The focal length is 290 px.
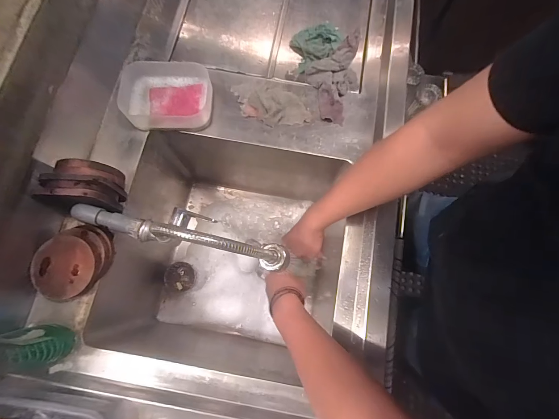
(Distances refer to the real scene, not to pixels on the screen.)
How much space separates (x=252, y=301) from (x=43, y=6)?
67.7cm

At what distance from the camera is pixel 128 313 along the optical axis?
2.291ft

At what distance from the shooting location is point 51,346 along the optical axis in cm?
42.0

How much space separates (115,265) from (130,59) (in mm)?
474

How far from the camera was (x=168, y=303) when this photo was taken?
0.756 m

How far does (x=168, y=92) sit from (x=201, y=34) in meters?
0.178

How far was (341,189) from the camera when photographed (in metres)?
0.442

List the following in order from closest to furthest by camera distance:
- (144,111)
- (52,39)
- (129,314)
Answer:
(52,39), (144,111), (129,314)

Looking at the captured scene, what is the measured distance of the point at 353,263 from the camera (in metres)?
0.501

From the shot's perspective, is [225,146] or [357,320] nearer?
[357,320]

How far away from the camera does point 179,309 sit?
75.4 centimetres

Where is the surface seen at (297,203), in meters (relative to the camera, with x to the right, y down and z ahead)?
(0.051, -0.019, 0.841)

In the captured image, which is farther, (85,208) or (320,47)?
(320,47)

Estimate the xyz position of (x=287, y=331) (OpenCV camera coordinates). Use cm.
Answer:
(1.2, 18.5, 43.7)

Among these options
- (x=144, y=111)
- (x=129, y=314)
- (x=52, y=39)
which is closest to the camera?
(x=52, y=39)

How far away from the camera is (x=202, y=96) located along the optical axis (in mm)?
565

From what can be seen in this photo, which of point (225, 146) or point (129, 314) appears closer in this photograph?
point (225, 146)

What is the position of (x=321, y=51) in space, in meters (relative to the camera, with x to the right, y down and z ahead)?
(0.086, -0.323, 0.593)

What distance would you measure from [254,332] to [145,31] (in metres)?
0.744

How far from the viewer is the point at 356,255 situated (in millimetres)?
505

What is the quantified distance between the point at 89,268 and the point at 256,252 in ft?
0.940

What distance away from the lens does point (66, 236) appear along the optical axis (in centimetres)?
46.0

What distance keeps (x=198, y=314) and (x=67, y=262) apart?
1.220 feet
